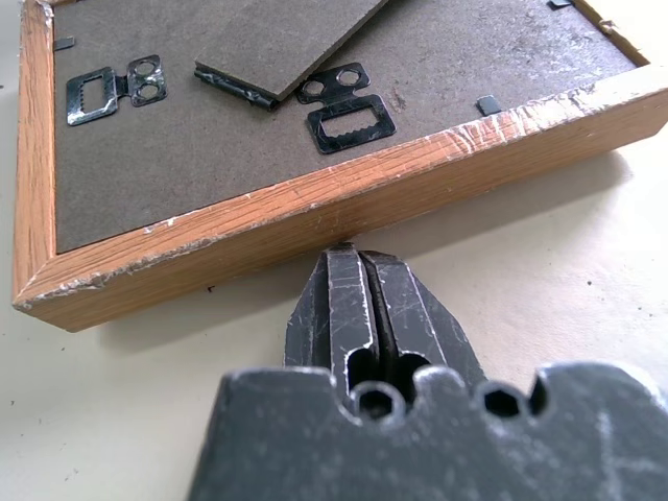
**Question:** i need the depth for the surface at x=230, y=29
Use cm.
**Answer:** 12.2

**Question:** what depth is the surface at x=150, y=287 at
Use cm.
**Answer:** 9.7

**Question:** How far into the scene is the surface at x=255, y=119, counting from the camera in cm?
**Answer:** 11.1

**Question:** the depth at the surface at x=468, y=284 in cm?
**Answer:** 10.9

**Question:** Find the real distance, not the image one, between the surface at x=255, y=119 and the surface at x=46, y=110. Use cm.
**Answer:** 6.3

